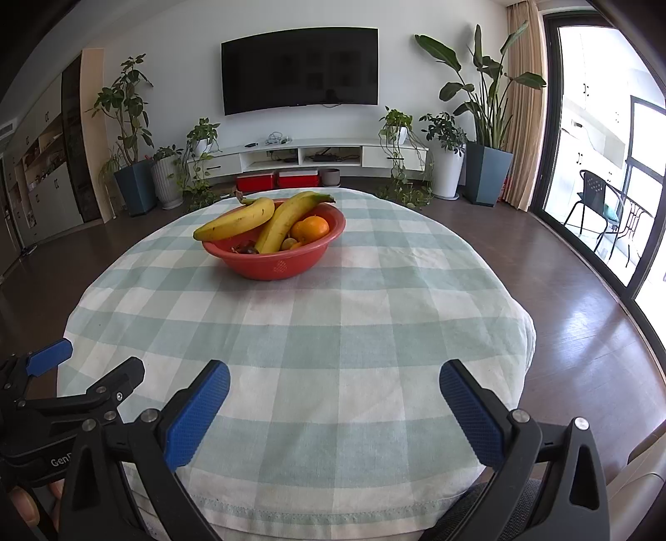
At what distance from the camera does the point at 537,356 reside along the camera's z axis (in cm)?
78.3

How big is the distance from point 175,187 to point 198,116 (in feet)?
2.33

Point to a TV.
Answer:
[300, 69]

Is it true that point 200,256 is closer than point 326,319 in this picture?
No

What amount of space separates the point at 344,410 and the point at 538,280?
5.083 ft

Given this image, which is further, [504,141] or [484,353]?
[504,141]

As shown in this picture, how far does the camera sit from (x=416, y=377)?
0.21 metres

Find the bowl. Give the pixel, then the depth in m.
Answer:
(274,261), 0.281 m

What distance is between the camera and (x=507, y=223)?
171.6 cm

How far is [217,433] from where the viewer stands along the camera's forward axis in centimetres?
16.7

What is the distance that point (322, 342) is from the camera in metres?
0.25

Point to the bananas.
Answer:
(237, 220)

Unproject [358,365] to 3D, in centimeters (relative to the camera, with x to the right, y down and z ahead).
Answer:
(2.2, 7.0, 22.5)

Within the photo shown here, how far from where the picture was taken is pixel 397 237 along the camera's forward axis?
16.16 inches

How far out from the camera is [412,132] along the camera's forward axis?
1862 mm

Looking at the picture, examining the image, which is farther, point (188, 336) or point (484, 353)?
point (188, 336)

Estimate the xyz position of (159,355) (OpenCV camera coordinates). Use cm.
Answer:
(-19.0, 7.2, 22.3)

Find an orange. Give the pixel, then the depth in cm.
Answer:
[310, 229], 30.5 cm

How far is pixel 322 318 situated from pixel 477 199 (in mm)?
2267

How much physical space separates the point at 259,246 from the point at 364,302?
15.4 centimetres

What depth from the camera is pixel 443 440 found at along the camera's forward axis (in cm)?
16.0

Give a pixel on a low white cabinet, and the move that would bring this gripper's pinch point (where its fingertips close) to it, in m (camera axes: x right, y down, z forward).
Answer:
(308, 156), offset (-0.230, -1.206, 1.896)
